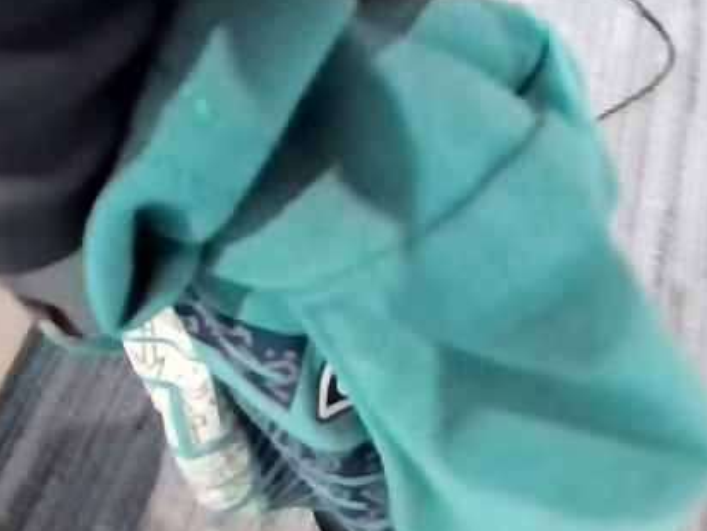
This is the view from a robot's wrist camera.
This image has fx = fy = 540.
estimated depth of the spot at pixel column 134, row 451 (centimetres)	55.7
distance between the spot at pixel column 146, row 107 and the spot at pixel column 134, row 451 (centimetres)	57.9
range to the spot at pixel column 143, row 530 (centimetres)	52.5
